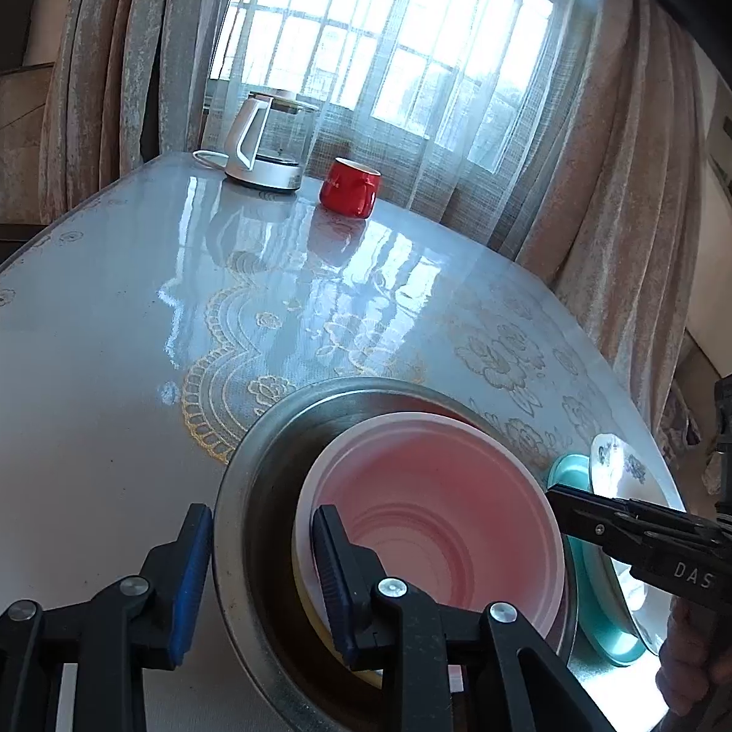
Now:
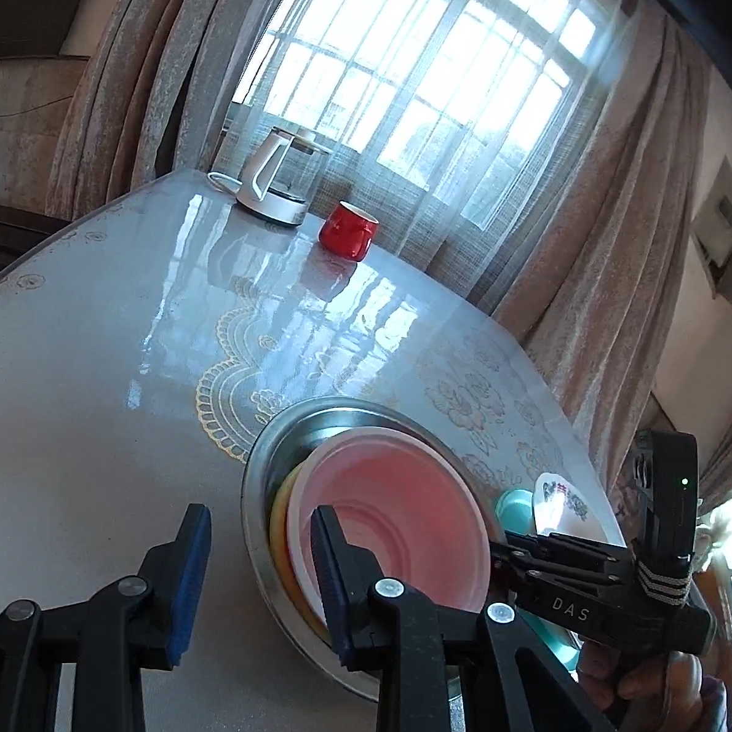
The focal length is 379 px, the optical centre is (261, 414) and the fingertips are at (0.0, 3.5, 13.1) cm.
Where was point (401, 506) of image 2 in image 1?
[446, 499]
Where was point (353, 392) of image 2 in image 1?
[374, 365]
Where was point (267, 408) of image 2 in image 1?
[269, 398]
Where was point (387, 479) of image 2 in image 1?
[425, 469]
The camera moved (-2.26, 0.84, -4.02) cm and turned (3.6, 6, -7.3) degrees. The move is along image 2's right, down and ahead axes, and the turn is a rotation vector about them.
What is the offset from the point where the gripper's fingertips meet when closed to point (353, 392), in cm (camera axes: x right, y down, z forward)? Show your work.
In image 1: (374, 365)
Lens distortion: too large to triangulate
Depth ≈ 33.3 cm
Right of the camera ≈ 8.3 cm
Down from the camera ≈ -2.0 cm
Offset = (right, down, depth) - fingertips = (8.3, -2.0, 33.3) - (0.0, 3.5, 13.1) = (8.3, -5.5, 20.2) cm
Between the fingers? no
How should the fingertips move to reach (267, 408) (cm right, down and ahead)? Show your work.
In image 1: (269, 398)
Lens distortion: small
Without the rotation = (269, 398) rotated by (-3.6, -6, 7.3) degrees = (230, 420)
Parallax in x = 230 - 267 = -37 px
Pixels from centre = 230 - 261 = -31 px
Depth = (focal length * move right - pixels from centre * move ahead) / parallax = (379 * (-2.26) - (-31) * (-4.02)) / (-37) = (-856.54 - 124.62) / (-37) = -981.16 / (-37) = 26.5 cm
Right of the camera = (x - centre x) * depth / focal length = (267 - 261) * 26.5 / 379 = 0.4 cm
Down from the camera = (y - centre y) * depth / focal length = (408 - 414) * 26.5 / 379 = -0.4 cm
Offset = (right, down, depth) - fingertips = (0.4, -0.4, 26.5) - (0.0, 3.5, 13.1) = (0.4, -3.9, 13.4) cm
Between the fingers? no
